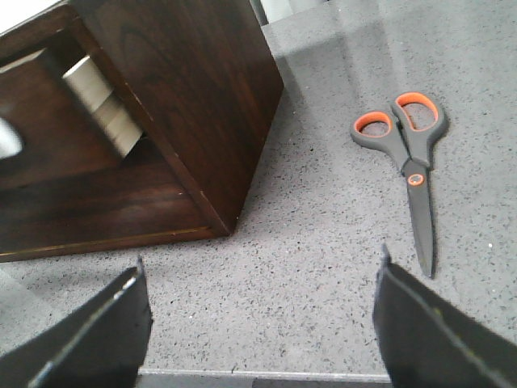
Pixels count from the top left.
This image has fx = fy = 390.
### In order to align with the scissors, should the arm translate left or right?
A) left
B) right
B

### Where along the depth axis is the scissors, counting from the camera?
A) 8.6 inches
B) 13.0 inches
B

